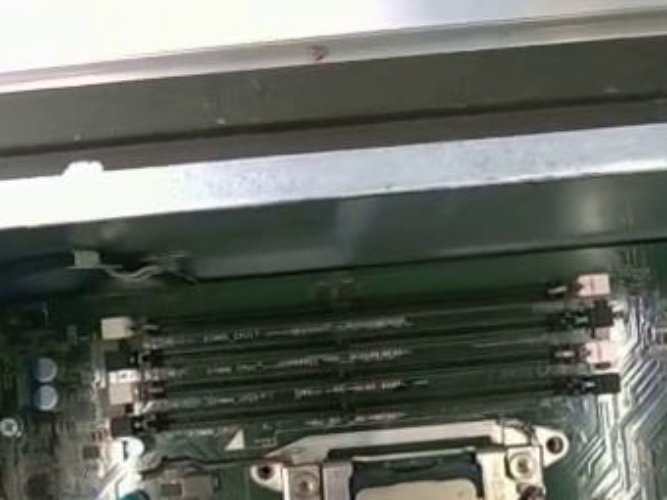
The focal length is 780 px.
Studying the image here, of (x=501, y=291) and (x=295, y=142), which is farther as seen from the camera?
(x=501, y=291)

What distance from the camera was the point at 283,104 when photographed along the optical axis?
10.8cm

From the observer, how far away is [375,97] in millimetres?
109

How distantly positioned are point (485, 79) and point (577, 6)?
0.694ft

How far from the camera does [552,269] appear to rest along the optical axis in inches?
10.04

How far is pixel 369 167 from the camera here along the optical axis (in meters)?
0.108

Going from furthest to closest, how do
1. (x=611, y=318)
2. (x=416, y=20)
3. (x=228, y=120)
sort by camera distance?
(x=416, y=20), (x=611, y=318), (x=228, y=120)

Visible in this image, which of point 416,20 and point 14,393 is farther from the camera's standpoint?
point 416,20

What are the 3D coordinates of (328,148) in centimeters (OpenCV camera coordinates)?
(-0.1, -1.4, 10.9)

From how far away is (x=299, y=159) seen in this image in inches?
4.26

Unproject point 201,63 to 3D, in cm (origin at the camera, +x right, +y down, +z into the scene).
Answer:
(-4.9, -6.8, 29.4)

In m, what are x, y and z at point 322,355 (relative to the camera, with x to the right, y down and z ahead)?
(-0.004, 0.034, 0.251)

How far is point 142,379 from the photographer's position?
23.6 centimetres

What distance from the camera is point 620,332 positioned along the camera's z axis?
256 millimetres

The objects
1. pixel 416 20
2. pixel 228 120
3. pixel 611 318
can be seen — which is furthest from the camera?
pixel 416 20

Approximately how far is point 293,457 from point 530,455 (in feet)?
0.247

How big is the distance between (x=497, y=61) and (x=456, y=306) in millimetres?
152

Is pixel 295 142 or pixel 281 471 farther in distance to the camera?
pixel 281 471

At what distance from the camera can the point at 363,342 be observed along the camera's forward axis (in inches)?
9.90

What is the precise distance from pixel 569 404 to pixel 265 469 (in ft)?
0.332

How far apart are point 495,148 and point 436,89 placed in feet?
0.037

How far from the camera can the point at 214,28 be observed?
0.963ft

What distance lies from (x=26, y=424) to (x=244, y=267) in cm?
8.8
